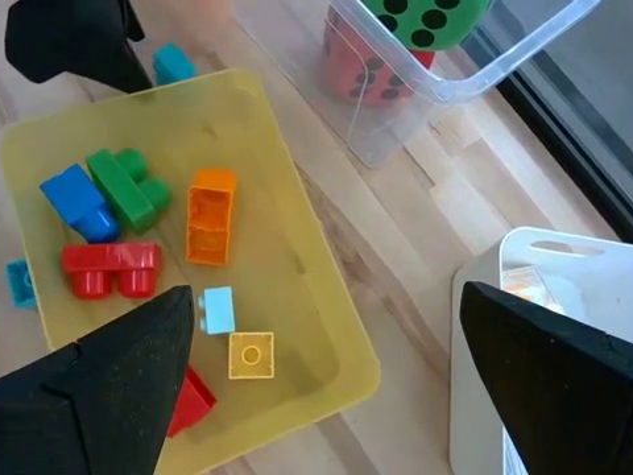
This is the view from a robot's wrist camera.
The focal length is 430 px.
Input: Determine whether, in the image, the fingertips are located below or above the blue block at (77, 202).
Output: Below.
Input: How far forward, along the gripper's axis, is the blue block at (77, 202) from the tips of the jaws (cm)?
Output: 20.3cm.
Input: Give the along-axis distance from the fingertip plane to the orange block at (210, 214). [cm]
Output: 21.4cm.
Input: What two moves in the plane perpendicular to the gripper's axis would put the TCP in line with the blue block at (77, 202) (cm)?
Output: 16.9cm to the left, then 3.1cm down.
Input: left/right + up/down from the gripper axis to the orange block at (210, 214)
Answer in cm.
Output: 7.6cm to the left, then 4.4cm down.
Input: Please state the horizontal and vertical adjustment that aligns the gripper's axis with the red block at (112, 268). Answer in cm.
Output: 14.1cm to the left, then 7.3cm down.
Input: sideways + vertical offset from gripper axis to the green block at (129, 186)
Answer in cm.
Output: 13.5cm to the left, then 2.3cm down.
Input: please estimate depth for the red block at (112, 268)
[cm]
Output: 30.4cm.
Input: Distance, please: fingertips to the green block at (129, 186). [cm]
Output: 25.7cm.
